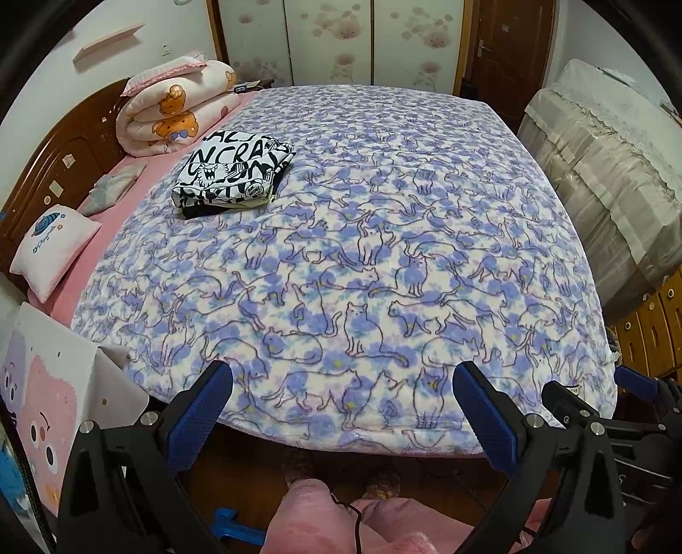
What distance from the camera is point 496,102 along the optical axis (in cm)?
183.6

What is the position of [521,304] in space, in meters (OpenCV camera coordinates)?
(0.388, 0.035, 0.467)

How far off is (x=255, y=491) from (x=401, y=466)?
55.4 cm

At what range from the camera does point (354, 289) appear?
50.3 centimetres

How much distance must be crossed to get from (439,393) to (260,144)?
2.521 feet

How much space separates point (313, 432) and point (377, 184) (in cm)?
60.8

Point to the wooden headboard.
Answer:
[51,171]

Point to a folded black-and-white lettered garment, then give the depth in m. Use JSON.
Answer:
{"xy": [233, 174], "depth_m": 0.616}

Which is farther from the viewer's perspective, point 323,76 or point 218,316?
point 323,76

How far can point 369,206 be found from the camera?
62.5cm

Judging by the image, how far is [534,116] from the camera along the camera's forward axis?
1218mm

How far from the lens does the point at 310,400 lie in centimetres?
39.3

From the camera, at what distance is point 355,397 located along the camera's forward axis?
39.1 cm

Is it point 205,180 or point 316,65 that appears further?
point 316,65

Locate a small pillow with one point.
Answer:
(53, 252)

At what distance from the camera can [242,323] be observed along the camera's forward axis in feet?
1.539

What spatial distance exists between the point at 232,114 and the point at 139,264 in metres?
1.035

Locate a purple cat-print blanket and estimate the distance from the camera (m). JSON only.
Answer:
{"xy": [362, 256], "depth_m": 0.543}

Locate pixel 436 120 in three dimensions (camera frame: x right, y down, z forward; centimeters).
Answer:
(43.0, -74.8, 94.6)

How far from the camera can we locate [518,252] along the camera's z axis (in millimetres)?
535

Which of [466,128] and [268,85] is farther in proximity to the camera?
[268,85]

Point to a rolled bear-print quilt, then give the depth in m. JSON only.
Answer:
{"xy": [171, 111], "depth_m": 0.793}
